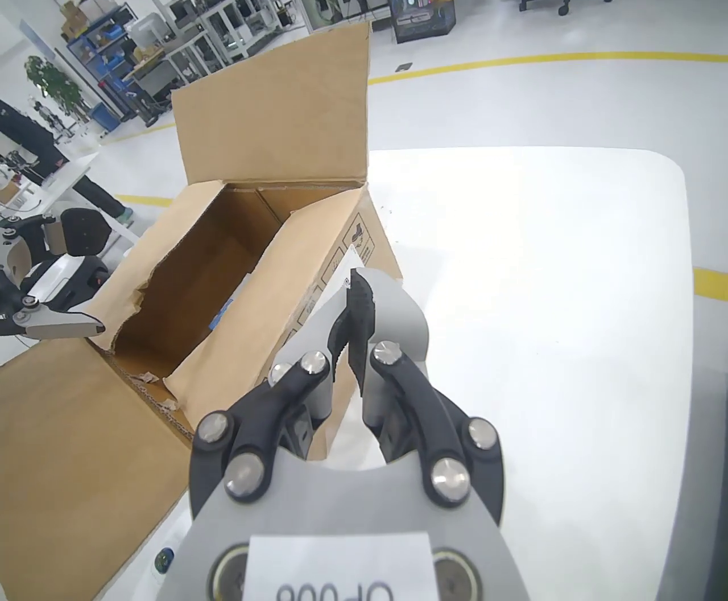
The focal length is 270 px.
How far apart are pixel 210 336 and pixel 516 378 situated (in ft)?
0.975

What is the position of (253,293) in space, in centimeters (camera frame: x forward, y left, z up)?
(25.0, 9.2, -0.3)

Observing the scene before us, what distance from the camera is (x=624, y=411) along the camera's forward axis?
211 mm

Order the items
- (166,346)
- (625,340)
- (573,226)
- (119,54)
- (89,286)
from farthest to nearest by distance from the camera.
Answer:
1. (119,54)
2. (89,286)
3. (166,346)
4. (573,226)
5. (625,340)

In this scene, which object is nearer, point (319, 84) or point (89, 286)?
point (319, 84)

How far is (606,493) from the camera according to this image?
0.191 m

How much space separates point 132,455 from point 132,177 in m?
3.924

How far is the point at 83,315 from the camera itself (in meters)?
0.206

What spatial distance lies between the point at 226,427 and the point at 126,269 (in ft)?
1.165

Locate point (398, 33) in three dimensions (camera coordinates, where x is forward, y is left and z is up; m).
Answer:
(2.193, -0.392, 2.184)

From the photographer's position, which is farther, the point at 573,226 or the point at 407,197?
the point at 407,197

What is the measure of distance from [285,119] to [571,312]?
0.331 metres

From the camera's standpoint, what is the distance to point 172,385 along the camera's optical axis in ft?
0.808

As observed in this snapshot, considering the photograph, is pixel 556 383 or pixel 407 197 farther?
pixel 407 197

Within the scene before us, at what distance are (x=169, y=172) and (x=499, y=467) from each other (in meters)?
3.357

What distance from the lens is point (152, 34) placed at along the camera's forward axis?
3694mm

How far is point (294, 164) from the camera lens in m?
0.259

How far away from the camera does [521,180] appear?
37.0 cm

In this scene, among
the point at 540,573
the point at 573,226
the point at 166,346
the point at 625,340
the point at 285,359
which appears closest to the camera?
the point at 285,359

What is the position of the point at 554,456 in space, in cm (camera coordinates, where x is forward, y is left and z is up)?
(21.6, -17.0, -14.1)

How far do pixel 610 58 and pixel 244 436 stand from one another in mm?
2314

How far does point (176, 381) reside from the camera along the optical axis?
0.246 metres

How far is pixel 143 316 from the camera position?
37.4 centimetres
